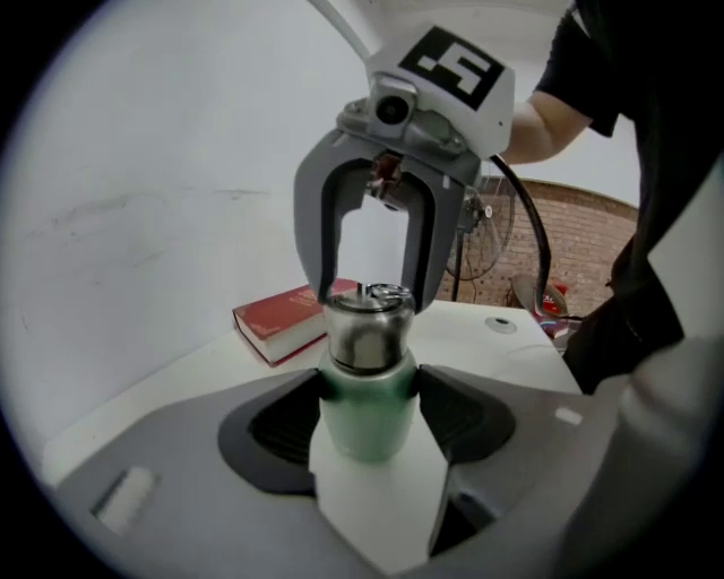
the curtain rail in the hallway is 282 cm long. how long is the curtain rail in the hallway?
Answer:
282 cm
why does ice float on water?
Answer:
ice is less dense than liquid water because water expands as it freezes.
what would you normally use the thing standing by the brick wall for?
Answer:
it's a fan, used to blow air around and keep people cool.
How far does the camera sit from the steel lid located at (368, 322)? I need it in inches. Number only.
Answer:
3.5
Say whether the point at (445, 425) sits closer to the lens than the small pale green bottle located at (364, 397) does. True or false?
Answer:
True.
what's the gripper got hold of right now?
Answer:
it's gripping a pale green container with a shiny metal top.
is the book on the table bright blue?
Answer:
no, it's red
